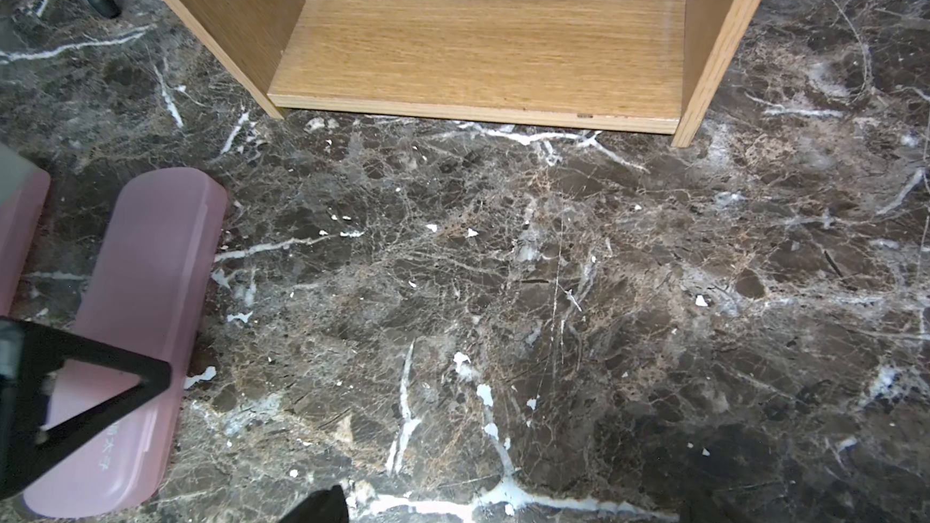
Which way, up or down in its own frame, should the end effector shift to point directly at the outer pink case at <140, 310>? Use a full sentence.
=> To aim directly at the outer pink case at <140, 310>, the end effector must shift, in its own frame, down.
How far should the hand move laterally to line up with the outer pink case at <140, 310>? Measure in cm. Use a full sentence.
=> The arm's lateral step to align the jaws with the outer pink case at <140, 310> is 24.6 centimeters left.
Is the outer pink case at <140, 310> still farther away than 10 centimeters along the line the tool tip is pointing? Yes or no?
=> Yes.
